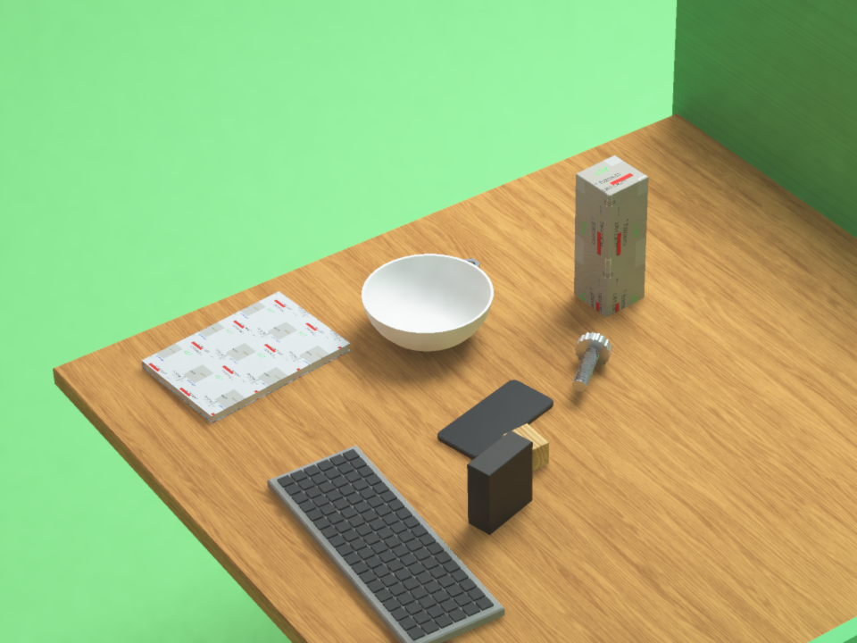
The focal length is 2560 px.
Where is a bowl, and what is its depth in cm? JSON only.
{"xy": [428, 301], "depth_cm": 353.9}
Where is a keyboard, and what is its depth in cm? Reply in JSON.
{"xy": [385, 548], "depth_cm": 313.0}
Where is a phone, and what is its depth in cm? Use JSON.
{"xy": [495, 418], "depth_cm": 333.8}
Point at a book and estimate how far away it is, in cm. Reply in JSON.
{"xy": [245, 356], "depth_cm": 344.6}
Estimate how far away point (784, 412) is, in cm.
334.8
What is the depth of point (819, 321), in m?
3.50
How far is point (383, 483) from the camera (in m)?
3.23
